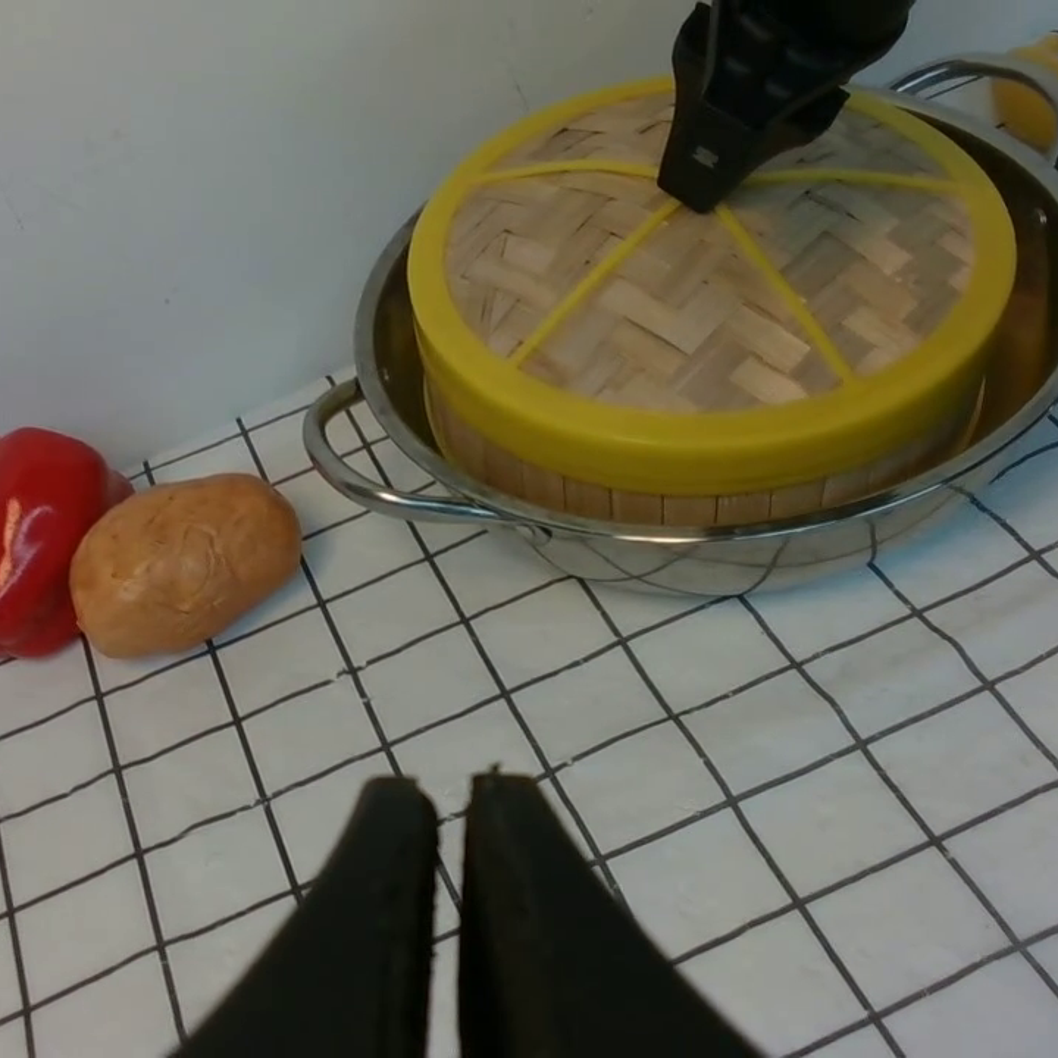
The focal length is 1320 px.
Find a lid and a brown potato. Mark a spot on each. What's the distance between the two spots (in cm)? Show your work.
Lid: at (684, 350), depth ≈ 44.7 cm
Brown potato: at (187, 553), depth ≈ 48.7 cm
Offset in the image plane ≈ 18.8 cm
Depth offset = 48.7 - 44.7 = 4.0 cm
Total distance = √(offset in the image plane² + depth offset²) = √(18.8² + 4.0²) = 19.2 cm
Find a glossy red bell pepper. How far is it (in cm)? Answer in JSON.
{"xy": [24, 490], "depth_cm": 50.5}
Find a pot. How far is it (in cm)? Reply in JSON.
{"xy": [716, 560], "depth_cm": 44.4}
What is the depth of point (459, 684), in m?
0.48
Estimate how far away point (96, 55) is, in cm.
49.7
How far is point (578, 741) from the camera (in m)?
0.46
